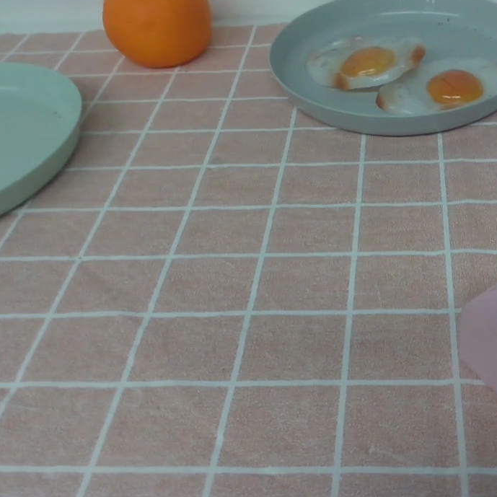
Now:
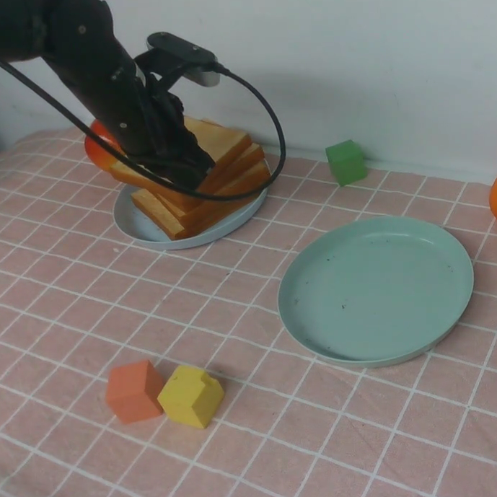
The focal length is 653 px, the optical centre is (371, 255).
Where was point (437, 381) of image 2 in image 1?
[31, 240]
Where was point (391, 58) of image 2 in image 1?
out of view
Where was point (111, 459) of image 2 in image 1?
out of view
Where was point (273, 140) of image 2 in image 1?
out of view
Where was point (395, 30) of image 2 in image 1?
out of view
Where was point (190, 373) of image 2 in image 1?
out of view
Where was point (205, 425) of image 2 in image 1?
out of view
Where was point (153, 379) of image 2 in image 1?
out of view
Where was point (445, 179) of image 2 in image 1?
[55, 33]
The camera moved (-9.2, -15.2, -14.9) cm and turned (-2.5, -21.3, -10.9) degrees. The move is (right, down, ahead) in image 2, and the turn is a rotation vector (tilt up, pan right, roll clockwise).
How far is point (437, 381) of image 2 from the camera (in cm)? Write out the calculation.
In image 1: (31, 240)
Lens distortion: small
With the camera's turn undone = (31, 240) rotated by (2.5, 21.3, 10.9) degrees = (308, 179)
Disparity in y = 179 - 381 = -202 px
Pixels from centre = 179 - 255 = -76 px
Depth = (focal length · move down - pixels from centre · move ahead) / disparity = (653 · (-15.2) - (-76) · (-14.9)) / (-202) = (-9925.6 - 1132.4) / (-202) = -11058 / (-202) = 54.7 cm
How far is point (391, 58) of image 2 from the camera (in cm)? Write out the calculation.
In image 1: out of view, so can't triangulate
Depth ≈ 68.1 cm
